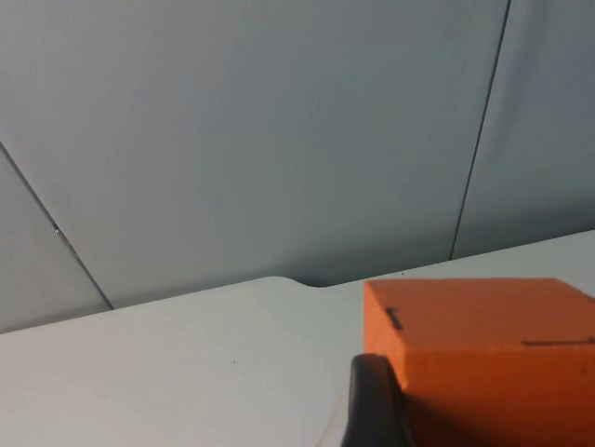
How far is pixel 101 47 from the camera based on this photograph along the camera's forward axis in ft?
1.322

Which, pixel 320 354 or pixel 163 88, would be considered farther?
pixel 320 354

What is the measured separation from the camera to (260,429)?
541mm

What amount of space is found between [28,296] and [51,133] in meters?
0.230

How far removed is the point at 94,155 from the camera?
18.84 inches

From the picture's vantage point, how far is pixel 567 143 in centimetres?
58.4

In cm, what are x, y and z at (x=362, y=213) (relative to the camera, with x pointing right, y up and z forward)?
(6.5, 2.2, 60.9)

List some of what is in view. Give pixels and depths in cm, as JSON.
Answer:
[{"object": "orange cube", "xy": [474, 345], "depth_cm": 10.6}, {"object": "grey wall", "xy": [232, 140], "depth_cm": 49.3}]

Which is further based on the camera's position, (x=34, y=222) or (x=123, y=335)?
(x=123, y=335)

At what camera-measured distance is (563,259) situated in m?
0.643

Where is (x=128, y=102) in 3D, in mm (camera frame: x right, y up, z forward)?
(-133, 101, 444)

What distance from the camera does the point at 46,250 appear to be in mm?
557

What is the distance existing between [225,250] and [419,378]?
519 millimetres

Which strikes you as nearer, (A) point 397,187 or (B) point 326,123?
(B) point 326,123

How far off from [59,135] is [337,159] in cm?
24.0

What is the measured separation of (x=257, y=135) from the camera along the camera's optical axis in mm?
495

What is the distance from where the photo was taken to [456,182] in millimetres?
597
